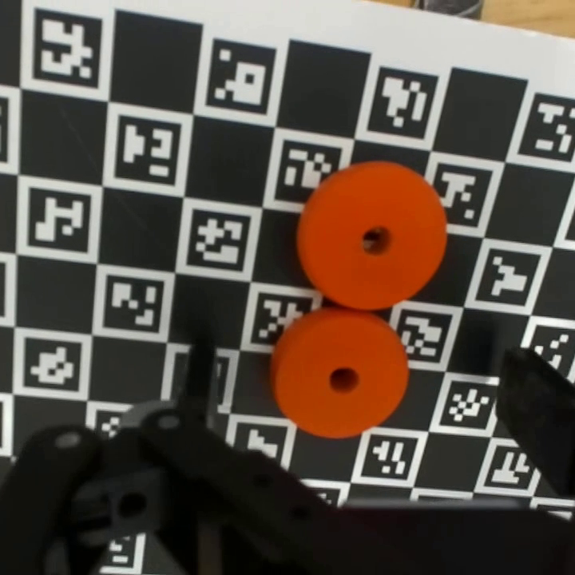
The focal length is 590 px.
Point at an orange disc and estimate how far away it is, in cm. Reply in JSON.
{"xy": [371, 222], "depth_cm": 14.2}
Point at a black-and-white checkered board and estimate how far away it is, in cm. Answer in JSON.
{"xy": [34, 166], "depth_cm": 14.2}
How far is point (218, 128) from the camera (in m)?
0.14
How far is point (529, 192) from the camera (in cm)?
15.3
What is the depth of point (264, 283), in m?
0.16
